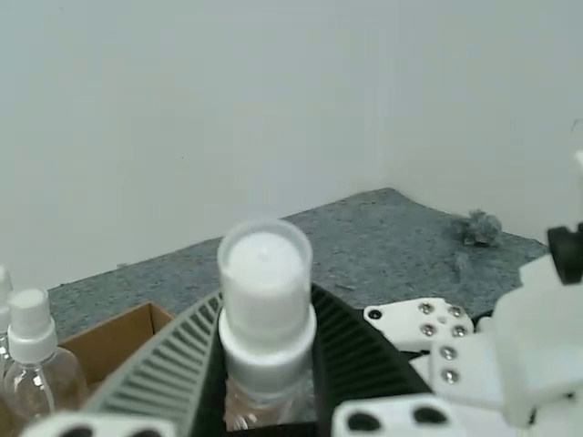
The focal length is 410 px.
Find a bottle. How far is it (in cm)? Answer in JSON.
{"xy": [268, 314], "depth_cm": 10.2}
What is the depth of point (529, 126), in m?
0.637
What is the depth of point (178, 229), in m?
0.591
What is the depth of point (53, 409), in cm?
24.6
